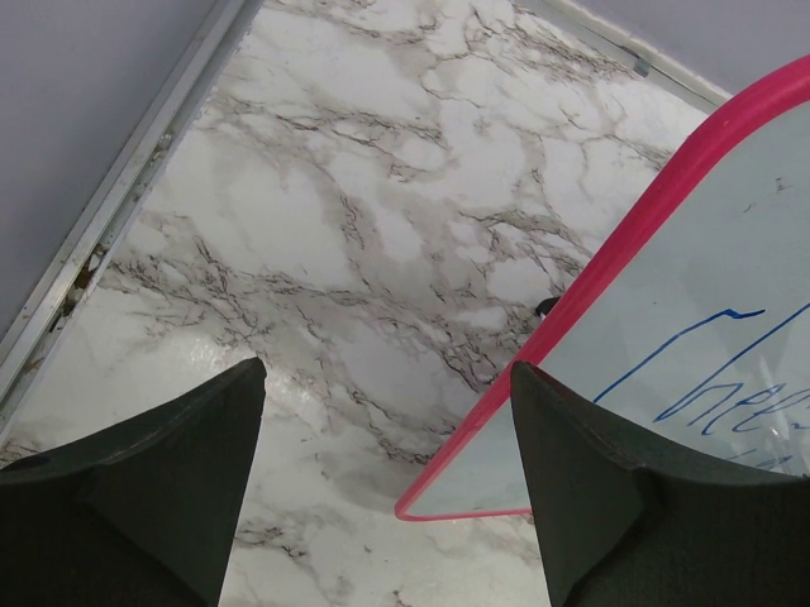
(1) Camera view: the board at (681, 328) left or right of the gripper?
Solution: right
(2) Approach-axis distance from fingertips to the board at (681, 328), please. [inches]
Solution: 0.3
